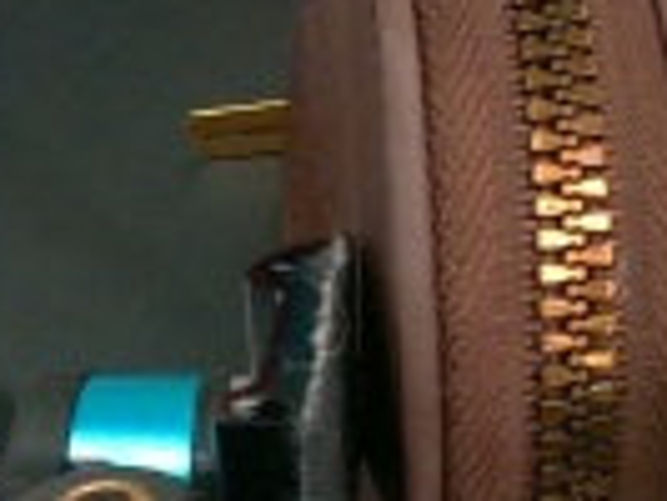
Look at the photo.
Can you tell me which is farther away, the upright brown pouch at <473, 167> or the spot at <32, 348>?
A) the spot at <32, 348> B) the upright brown pouch at <473, 167>
A

Estimate the distance from the camera to the spot at <664, 212>.
A) 5.5 cm B) 8.9 cm
B

Please determine how far apart the spot at <649, 418> and the upright brown pouch at <473, 167> are.
A) 2.5 cm B) 3.7 cm
A

Is the gap between the camera and the spot at <383, 338> smaller than 20 cm?
A) Yes B) No
A

Is distance camera to the spot at <574, 253> smaller than 18 cm?
A) Yes B) No
A

